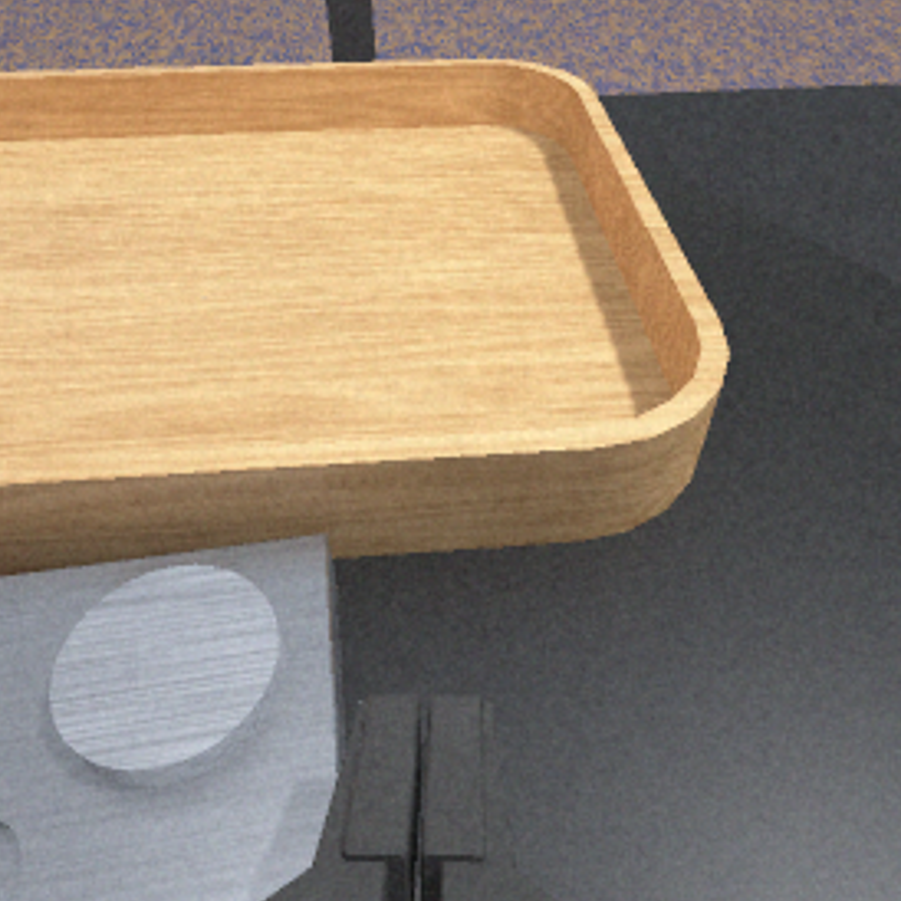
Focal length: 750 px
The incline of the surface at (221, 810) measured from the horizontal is 0°.
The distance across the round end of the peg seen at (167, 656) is 3.5 centimetres.
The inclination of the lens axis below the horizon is 47°.
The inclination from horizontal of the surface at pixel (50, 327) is 0°.
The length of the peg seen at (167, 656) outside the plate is 0.6 centimetres.
